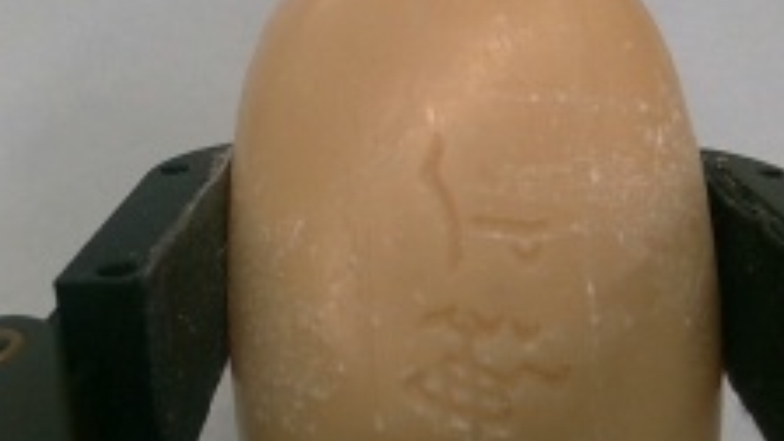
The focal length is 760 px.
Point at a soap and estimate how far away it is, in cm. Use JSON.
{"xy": [474, 323], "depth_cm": 7.8}
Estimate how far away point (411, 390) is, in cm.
7.7
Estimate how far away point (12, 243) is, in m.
0.163
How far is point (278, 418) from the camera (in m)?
0.082
